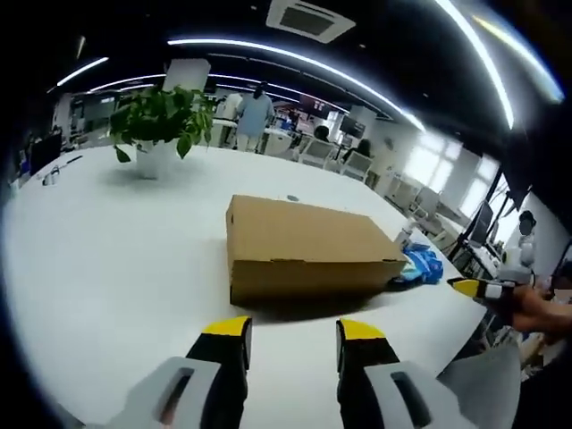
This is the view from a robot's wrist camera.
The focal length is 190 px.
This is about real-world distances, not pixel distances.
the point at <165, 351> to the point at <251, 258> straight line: 157 millimeters
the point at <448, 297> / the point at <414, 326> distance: 249 millimeters
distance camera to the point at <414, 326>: 282 millimeters
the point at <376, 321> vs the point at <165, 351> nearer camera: the point at <165, 351>
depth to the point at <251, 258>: 197 millimeters
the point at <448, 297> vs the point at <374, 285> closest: the point at <374, 285>
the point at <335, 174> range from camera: 1147 millimeters
